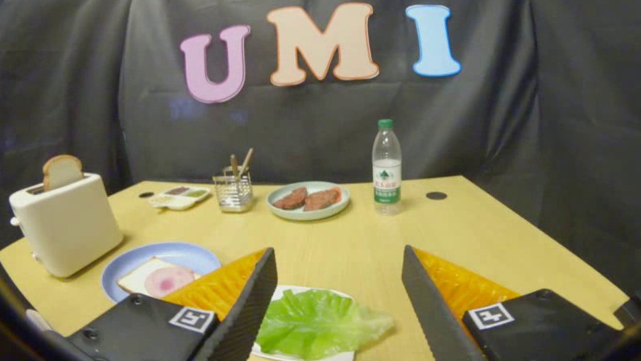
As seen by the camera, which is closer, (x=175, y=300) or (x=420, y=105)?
(x=175, y=300)

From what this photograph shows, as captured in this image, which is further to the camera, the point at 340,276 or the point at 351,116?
the point at 351,116

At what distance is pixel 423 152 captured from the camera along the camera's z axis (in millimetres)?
856

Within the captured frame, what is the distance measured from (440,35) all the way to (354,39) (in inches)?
12.46

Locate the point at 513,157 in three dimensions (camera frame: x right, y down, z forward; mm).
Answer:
(721, -77, 800)

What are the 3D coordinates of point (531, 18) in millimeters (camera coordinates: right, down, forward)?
(846, -720, 598)

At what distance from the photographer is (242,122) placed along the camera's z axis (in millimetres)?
939

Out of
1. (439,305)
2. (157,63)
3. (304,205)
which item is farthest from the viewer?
(157,63)

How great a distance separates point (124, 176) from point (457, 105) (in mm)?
1416

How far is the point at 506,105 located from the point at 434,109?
28.6cm

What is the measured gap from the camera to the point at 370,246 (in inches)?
18.96

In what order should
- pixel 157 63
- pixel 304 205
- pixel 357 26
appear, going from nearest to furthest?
1. pixel 304 205
2. pixel 357 26
3. pixel 157 63

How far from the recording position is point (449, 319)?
0.074 m

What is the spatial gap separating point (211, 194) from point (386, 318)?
2.273 feet

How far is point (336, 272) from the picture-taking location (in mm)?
408

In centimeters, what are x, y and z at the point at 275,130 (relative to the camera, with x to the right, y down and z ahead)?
(-16.8, -20.3, 93.9)

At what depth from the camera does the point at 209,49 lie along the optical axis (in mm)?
855

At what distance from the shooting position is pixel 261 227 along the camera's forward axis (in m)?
0.587

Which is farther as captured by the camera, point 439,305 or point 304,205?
point 304,205

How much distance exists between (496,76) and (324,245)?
2.813 ft

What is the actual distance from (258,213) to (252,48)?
67.9 centimetres

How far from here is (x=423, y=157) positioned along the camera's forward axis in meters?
0.860

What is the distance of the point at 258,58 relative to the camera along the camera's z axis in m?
0.852
